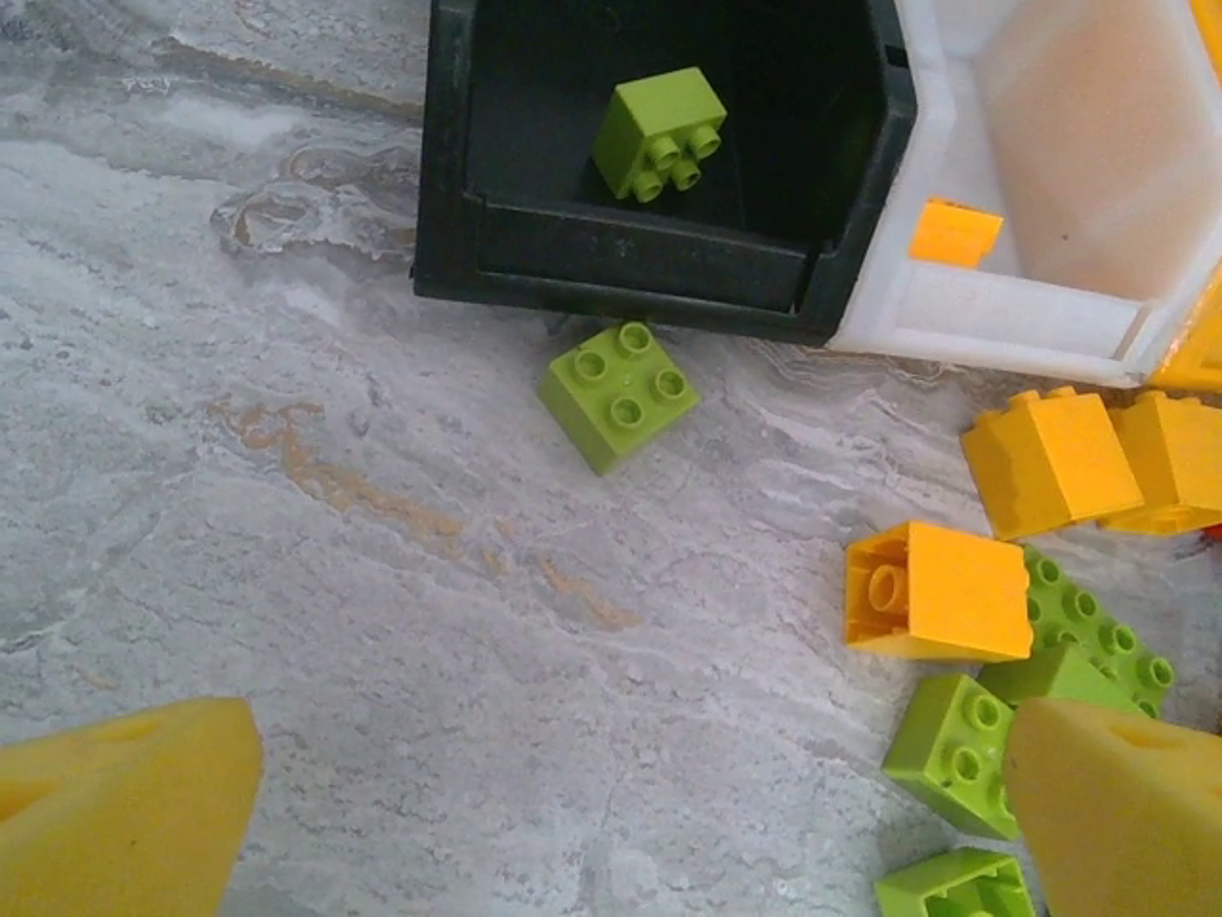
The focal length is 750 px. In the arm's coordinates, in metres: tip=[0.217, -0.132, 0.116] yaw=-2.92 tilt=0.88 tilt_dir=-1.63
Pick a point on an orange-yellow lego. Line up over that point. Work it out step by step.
Orange-yellow lego: pixel (1169, 434)
Going straight down, the gripper lands at: (501, 753)
Error right in the image ~ 0.211 m
Error up in the image ~ 0.098 m
Image right, in the arm's axes = (cos(yaw), sin(yaw)) = (cos(-2.92), sin(-2.92)) = (-0.976, -0.220)
Image up, in the arm's axes = (-sin(yaw), cos(yaw)) = (0.220, -0.976)
Move = error right * image right + error up * image up = 0.211 * (-0.976, -0.220) + 0.098 * (0.220, -0.976) = (-0.184, -0.142) m
New position = tip + move = (0.217, -0.132) + (-0.184, -0.142) = (0.033, -0.274) m
Distance to move = sqrt((-0.184)**2 + (-0.142)**2) = 0.232 m
Lined up before the move (within 0.02 m)? 0.232 >= 0.02, so no
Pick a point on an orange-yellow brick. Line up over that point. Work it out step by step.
Orange-yellow brick: pixel (930, 593)
Going straight down, the gripper lands at: (501, 753)
Error right in the image ~ 0.107 m
Error up in the image ~ 0.040 m
Image right, in the arm's axes = (cos(yaw), sin(yaw)) = (cos(-2.92), sin(-2.92)) = (-0.976, -0.220)
Image up, in the arm's axes = (-sin(yaw), cos(yaw)) = (0.220, -0.976)
Move = error right * image right + error up * image up = 0.107 * (-0.976, -0.220) + 0.040 * (0.220, -0.976) = (-0.096, -0.063) m
New position = tip + move = (0.217, -0.132) + (-0.096, -0.063) = (0.121, -0.195) m
Distance to move = sqrt((-0.096)**2 + (-0.063)**2) = 0.115 m
Lined up before the move (within 0.02 m)? 0.115 >= 0.02, so no
